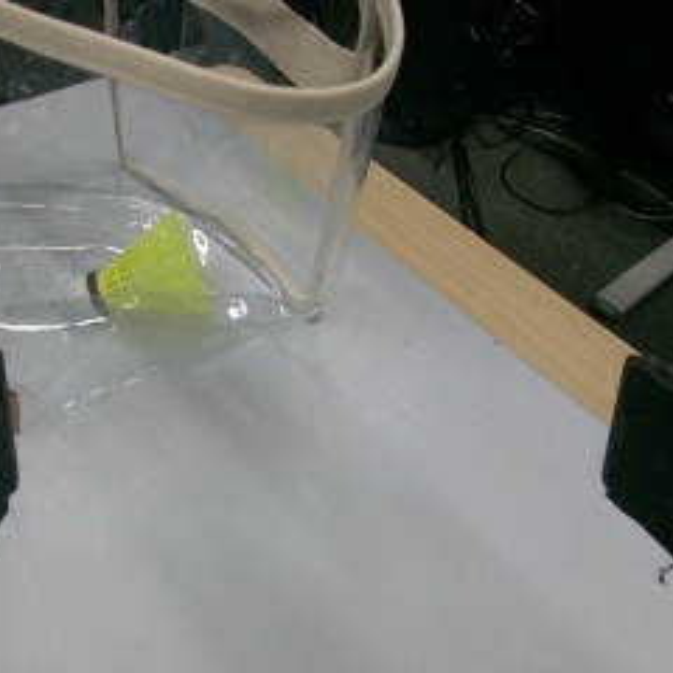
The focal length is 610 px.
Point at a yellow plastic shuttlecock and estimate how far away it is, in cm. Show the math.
Location: (152, 281)
Endpoints: (98, 304), (194, 259)
Size in the image = √((194 - 98)² + (304 - 259)²) = 106 px
True size ≈ 6.3 cm
Distance from the camera = focal length × true size / size in the image = 610 × 6.3 / 106 = 36.3 cm
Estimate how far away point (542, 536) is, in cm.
30.8
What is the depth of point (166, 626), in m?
0.27
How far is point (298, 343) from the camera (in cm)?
37.3
